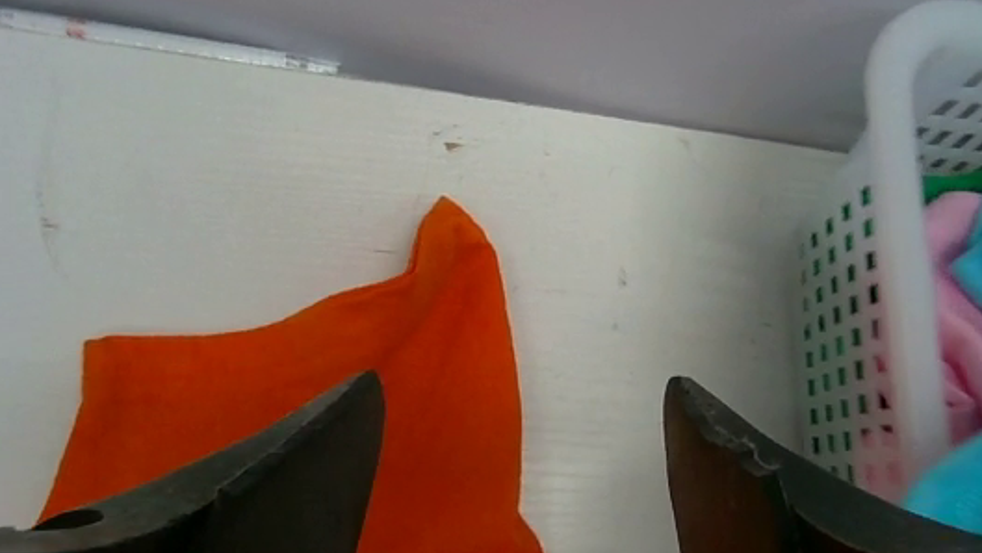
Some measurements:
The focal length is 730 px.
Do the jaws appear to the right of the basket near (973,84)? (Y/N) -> N
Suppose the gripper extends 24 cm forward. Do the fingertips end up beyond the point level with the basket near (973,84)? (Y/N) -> Y
